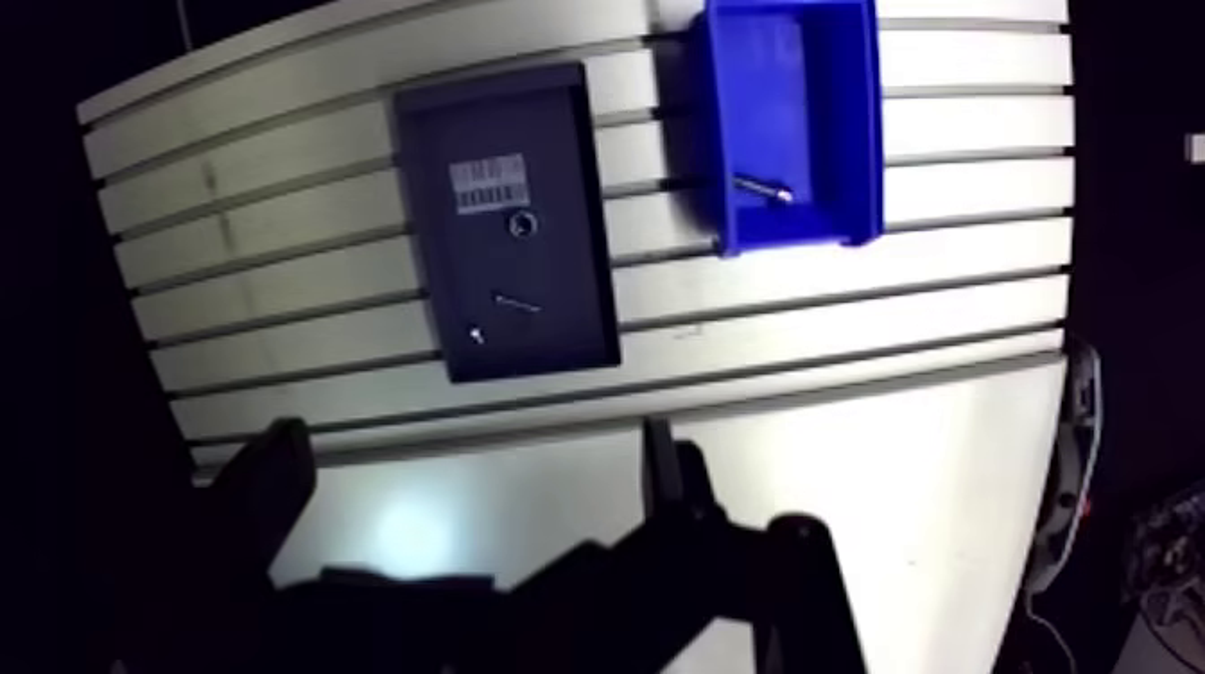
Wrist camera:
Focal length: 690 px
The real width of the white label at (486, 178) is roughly 3.5 cm.
